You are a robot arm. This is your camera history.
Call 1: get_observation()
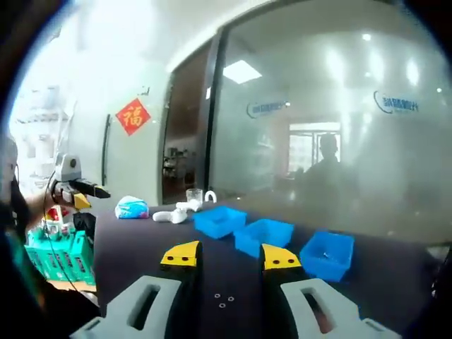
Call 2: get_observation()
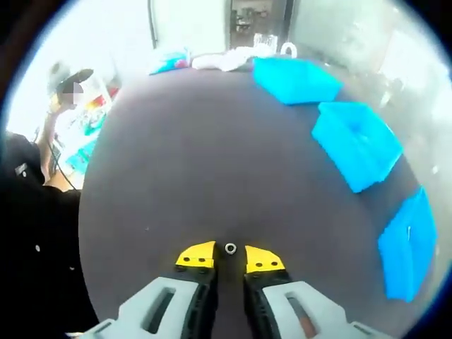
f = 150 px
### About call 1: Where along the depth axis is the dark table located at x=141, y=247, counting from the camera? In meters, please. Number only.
0.305

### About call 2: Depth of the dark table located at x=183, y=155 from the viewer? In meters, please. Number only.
0.169

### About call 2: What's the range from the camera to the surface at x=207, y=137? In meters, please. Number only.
0.183

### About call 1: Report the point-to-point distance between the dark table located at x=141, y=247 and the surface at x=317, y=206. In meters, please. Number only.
0.627

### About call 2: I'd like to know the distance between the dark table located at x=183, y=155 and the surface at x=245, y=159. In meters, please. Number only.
0.073

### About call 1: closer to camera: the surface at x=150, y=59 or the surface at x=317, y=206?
surface at x=317, y=206

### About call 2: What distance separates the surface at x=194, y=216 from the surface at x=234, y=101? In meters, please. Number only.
0.189

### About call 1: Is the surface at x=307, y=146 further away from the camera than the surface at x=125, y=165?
No

